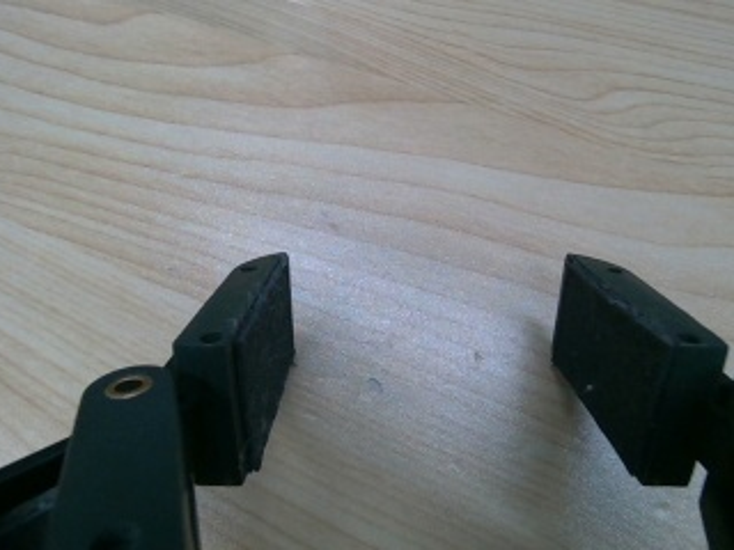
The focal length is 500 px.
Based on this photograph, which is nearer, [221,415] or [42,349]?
[221,415]

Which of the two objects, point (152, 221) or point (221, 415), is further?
point (152, 221)

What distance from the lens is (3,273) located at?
121 mm

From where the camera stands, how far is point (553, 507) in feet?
0.301

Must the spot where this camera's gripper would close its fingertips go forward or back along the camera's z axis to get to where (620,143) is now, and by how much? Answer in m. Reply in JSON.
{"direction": "forward", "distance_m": 0.024}

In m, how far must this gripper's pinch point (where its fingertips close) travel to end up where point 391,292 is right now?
0.008

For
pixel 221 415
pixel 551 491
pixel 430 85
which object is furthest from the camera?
pixel 430 85

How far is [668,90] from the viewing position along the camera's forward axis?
0.478 feet

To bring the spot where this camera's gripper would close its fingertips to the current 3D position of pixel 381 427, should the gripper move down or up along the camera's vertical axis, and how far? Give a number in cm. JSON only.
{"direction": "down", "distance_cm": 2.4}

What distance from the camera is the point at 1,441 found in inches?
4.00

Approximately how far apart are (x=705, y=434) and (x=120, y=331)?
0.367 ft

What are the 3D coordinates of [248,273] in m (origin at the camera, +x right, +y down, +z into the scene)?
(-0.020, 0.000, 0.087)

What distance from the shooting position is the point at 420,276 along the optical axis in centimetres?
11.8

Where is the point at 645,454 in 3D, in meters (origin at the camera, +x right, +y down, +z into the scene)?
(0.040, 0.026, 0.069)

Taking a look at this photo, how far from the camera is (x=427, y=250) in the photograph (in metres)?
0.121

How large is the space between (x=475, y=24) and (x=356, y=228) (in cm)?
8.9

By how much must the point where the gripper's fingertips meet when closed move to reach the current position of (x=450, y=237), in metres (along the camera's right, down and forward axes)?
(0.008, -0.016, 0.011)

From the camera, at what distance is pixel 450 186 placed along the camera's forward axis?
13.0 centimetres

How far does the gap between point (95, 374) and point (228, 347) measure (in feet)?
0.194

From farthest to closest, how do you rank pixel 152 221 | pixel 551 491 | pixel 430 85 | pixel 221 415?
pixel 430 85, pixel 152 221, pixel 551 491, pixel 221 415

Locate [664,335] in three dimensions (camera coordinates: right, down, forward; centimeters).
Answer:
(4.0, 0.8, 6.6)

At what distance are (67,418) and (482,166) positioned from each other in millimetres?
113

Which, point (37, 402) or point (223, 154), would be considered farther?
point (223, 154)

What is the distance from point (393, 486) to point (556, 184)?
0.086m

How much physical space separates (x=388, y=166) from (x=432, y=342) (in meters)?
0.051

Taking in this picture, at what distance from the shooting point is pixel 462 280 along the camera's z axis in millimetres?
116

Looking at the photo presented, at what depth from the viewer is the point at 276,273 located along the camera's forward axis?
0.290 ft
